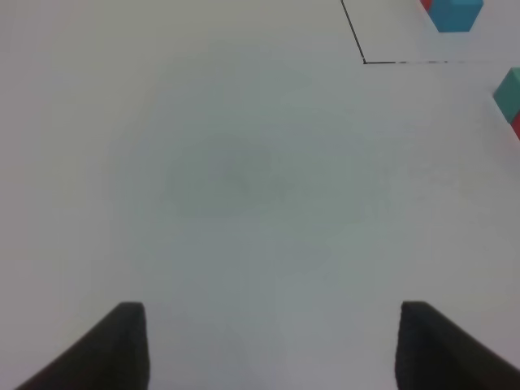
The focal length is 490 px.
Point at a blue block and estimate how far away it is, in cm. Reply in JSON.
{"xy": [452, 15], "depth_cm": 57.0}
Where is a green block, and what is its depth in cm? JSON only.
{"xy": [506, 97], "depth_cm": 49.9}
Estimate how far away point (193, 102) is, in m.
0.48
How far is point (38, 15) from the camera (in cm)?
53.2
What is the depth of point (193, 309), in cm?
36.1
